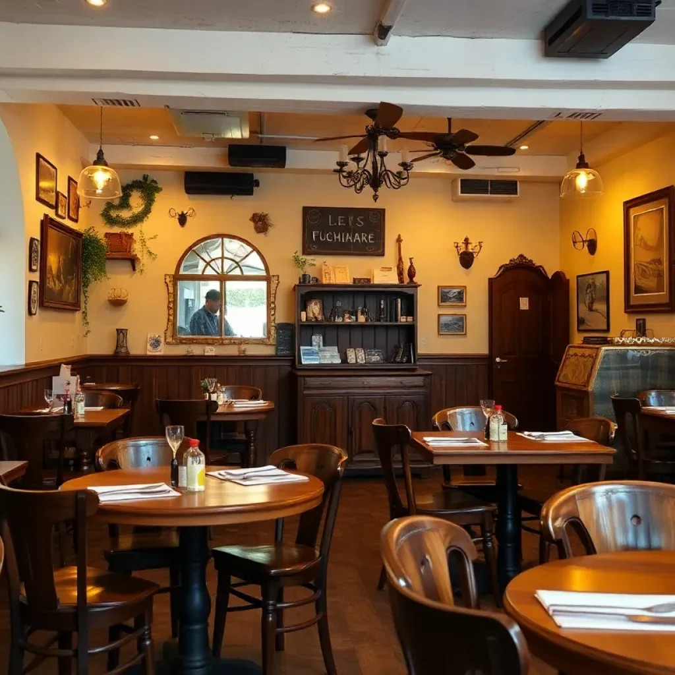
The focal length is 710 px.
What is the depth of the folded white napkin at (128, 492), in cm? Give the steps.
Endpoints: (97, 496), (178, 491)
Actual span ~ 31.6 cm
Apparent span = sqrt((178 - 97)**2 + (496 - 491)**2) = 81 px
Distance from the camera = focal length * actual span / apparent span = 710 * 31.6 / 81 = 277.0 cm
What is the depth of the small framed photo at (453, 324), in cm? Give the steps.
Endpoints: (437, 324), (466, 324)
Actual span ~ 35.4 cm
Apparent span = 466 - 437 = 29 px
Distance from the camera = focal length * actual span / apparent span = 710 * 35.4 / 29 = 866.7 cm
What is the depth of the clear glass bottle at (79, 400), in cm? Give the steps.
Endpoints: (79, 387), (80, 417)
Actual span ~ 22.4 cm
Apparent span = sqrt((80 - 79)**2 + (417 - 387)**2) = 30 px
Distance from the camera = focal length * actual span / apparent span = 710 * 22.4 / 30 = 530.1 cm
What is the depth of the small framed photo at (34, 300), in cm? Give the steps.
Endpoints: (33, 280), (33, 315)
Actual span ~ 30.6 cm
Apparent span = 315 - 280 = 35 px
Distance from the camera = focal length * actual span / apparent span = 710 * 30.6 / 35 = 620.7 cm
